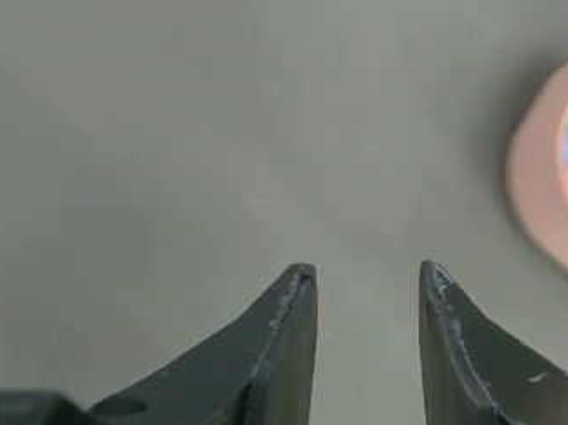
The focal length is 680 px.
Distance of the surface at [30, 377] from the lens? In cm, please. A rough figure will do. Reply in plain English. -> The camera sees the surface at [30, 377] at a depth of 22 centimeters.
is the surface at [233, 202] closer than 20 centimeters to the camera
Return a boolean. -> false
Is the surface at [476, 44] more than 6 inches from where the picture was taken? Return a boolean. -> true
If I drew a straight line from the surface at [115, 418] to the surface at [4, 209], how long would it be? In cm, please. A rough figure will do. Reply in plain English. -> Taking depth into account, the surface at [115, 418] and the surface at [4, 209] are 17 centimeters apart.
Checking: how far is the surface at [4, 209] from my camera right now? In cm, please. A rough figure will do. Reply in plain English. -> The z-distance from the camera to the surface at [4, 209] is 23 centimeters.
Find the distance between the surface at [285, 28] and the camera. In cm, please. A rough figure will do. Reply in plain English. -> The estimated depth of the surface at [285, 28] from the camera is 26 centimeters.
